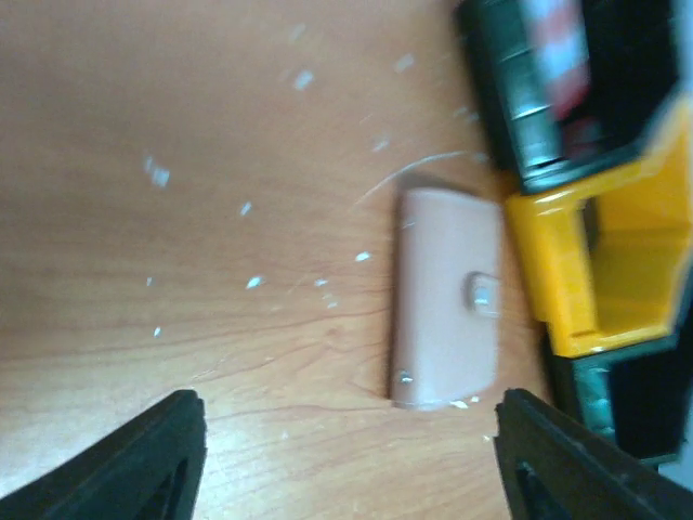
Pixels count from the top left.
- the surface at (x=23, y=399) z distance from camera: 11.2 centimetres
- 3D dist the surface at (x=367, y=192) to the surface at (x=23, y=399): 14.7 centimetres
- 3D dist the surface at (x=551, y=27) to the surface at (x=88, y=125): 30.2 centimetres
- depth to the surface at (x=367, y=192): 19.8 centimetres
- the surface at (x=551, y=27) depth: 29.0 centimetres
- the surface at (x=40, y=47) z-depth: 11.3 centimetres
